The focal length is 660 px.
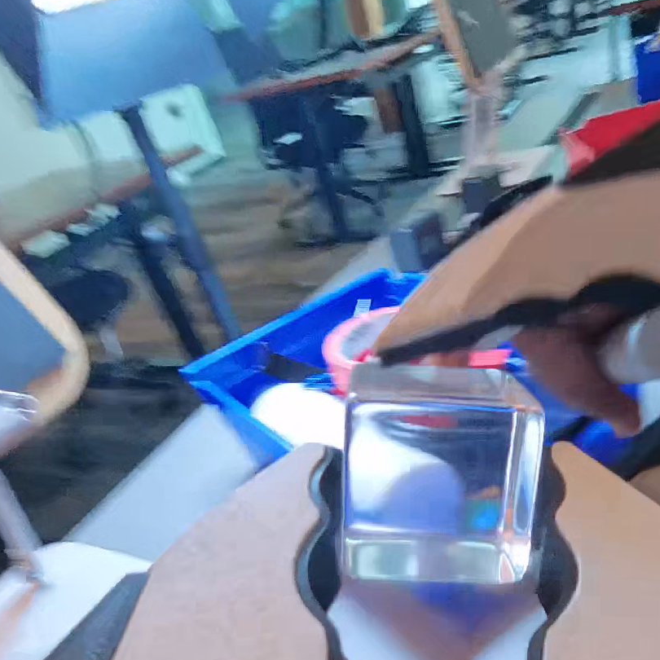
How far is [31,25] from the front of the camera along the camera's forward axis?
1.703 ft

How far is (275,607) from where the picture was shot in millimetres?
82

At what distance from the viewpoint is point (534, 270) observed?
5.72 inches

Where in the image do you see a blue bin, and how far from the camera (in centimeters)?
(301, 349), 61.7 centimeters

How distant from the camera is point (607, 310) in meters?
0.192

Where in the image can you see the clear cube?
[440, 480]
